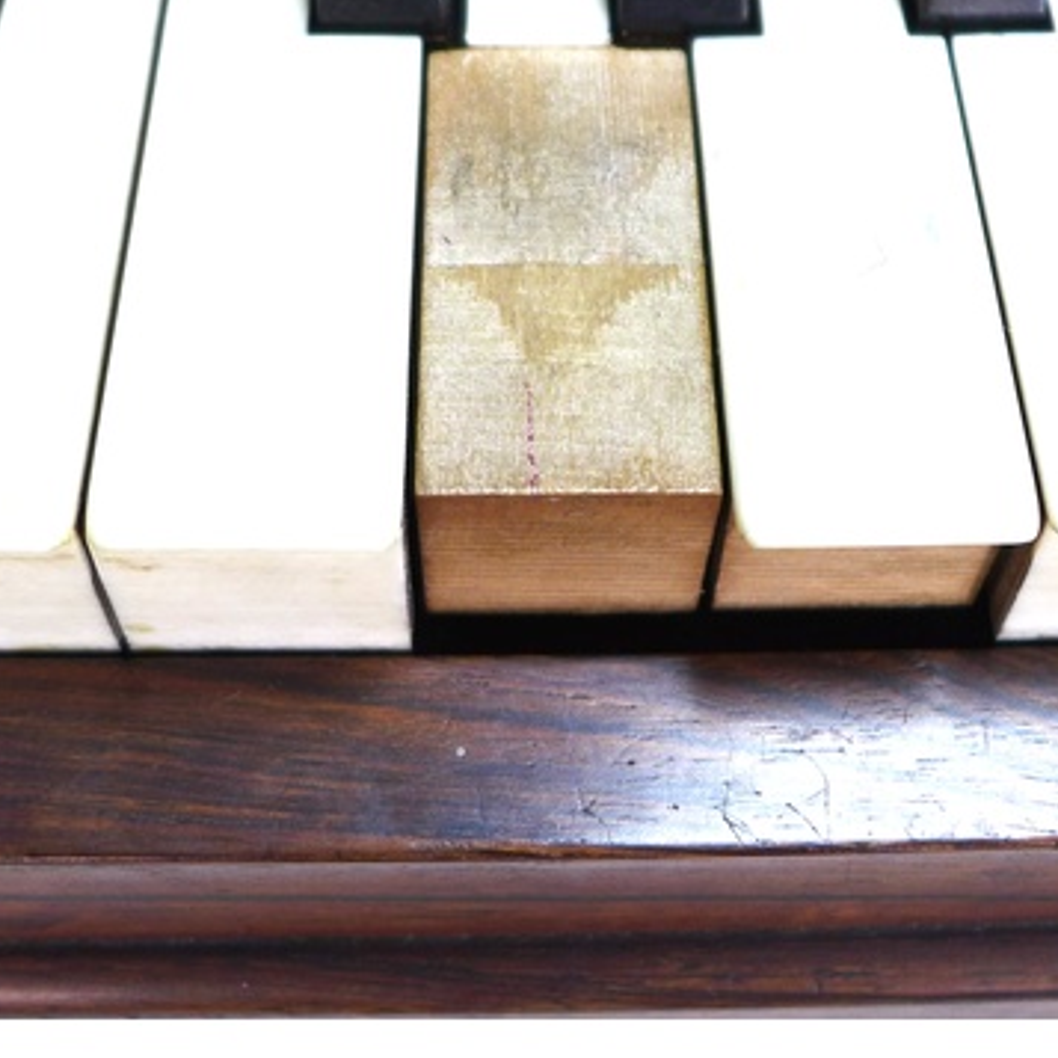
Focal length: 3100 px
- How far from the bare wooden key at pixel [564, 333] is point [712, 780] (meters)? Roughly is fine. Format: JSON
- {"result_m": 0.04}
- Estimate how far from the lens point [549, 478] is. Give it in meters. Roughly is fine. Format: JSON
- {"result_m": 0.24}
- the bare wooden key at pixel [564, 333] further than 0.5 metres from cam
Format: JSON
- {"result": false}
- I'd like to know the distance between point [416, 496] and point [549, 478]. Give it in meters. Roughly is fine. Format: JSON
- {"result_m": 0.01}
